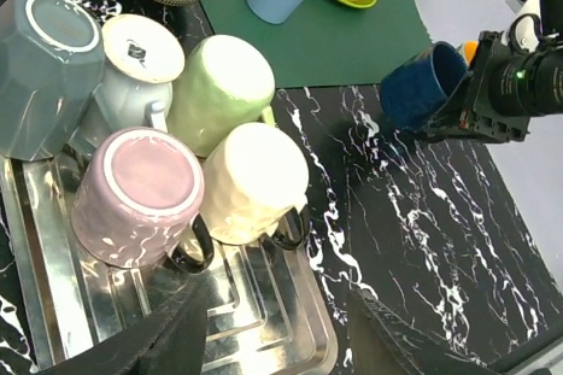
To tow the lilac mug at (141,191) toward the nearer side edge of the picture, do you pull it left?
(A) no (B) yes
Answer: (B)
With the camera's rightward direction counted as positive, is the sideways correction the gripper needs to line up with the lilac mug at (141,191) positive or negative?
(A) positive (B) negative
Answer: (B)
